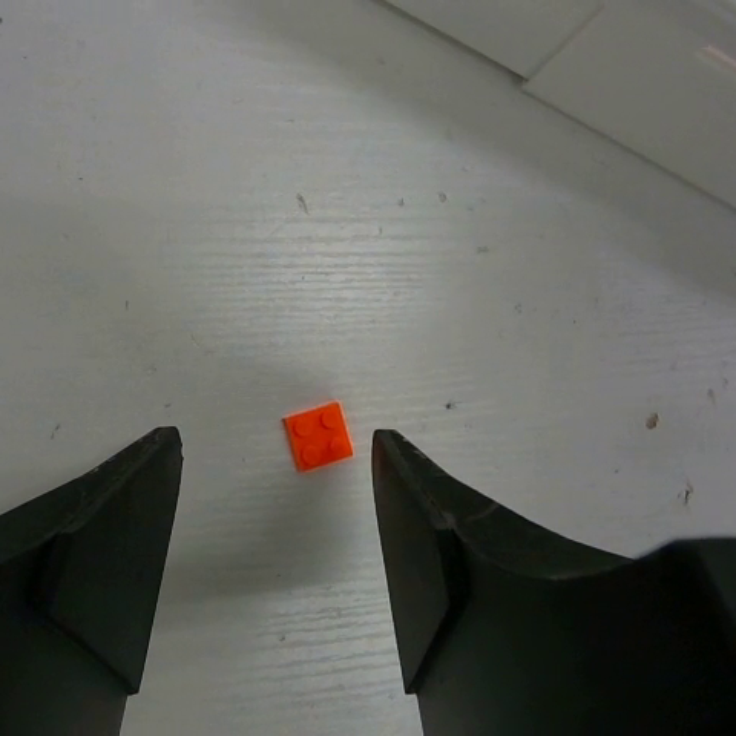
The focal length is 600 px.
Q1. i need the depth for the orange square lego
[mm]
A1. Approx. 167 millimetres

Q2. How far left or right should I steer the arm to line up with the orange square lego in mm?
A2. Right: 9 millimetres

